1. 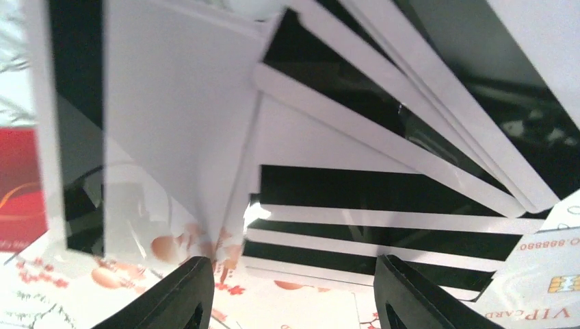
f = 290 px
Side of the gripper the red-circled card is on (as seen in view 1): left
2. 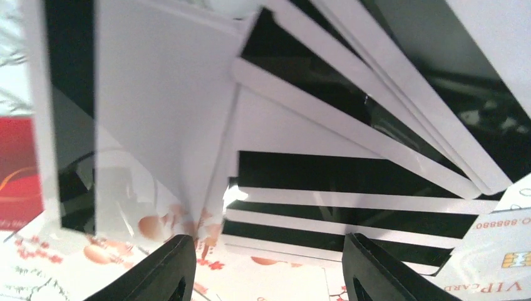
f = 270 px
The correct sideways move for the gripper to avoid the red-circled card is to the right.
